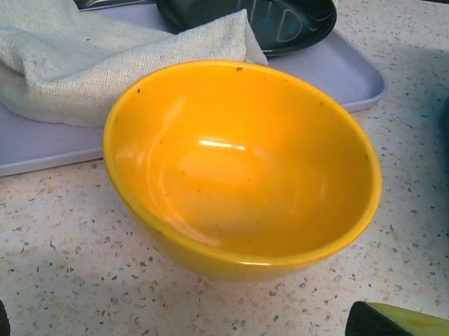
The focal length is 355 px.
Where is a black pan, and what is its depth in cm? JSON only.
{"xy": [254, 11], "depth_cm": 31.1}
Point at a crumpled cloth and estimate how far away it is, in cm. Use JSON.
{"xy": [64, 47], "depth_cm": 22.1}
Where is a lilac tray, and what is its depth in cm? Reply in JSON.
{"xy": [335, 74], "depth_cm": 27.1}
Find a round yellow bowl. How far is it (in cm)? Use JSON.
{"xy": [244, 164], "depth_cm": 19.2}
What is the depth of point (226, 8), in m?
0.311
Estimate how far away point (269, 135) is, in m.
0.186
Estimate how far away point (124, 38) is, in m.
0.255
